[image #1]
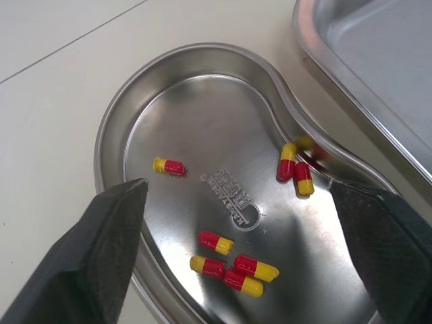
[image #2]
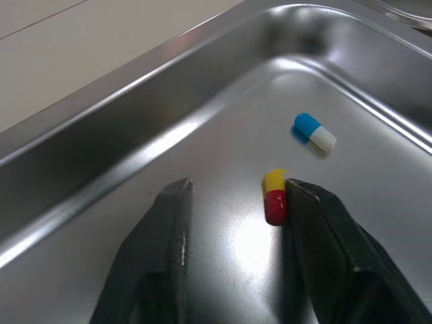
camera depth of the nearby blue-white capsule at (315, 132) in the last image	11 centimetres.
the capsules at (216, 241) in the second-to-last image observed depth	14 centimetres.
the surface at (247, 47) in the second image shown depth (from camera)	13 centimetres.
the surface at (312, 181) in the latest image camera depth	11 centimetres.
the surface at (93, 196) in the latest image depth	11 centimetres.
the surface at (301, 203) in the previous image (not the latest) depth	14 centimetres.
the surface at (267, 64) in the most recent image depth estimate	14 centimetres.
